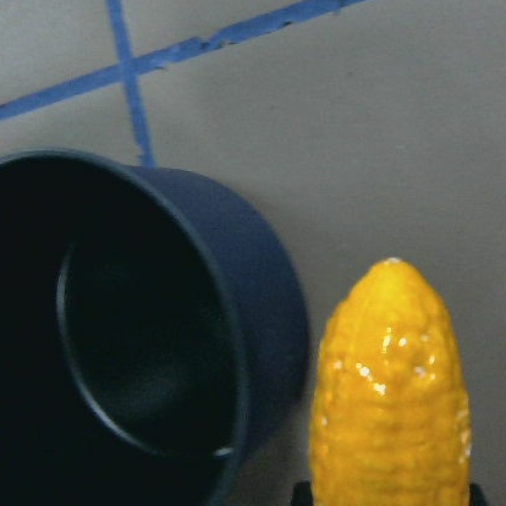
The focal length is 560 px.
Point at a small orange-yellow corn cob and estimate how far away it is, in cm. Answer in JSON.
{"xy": [392, 391], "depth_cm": 12.1}
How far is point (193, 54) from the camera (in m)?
0.303
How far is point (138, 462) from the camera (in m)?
0.309
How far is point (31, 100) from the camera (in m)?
0.338
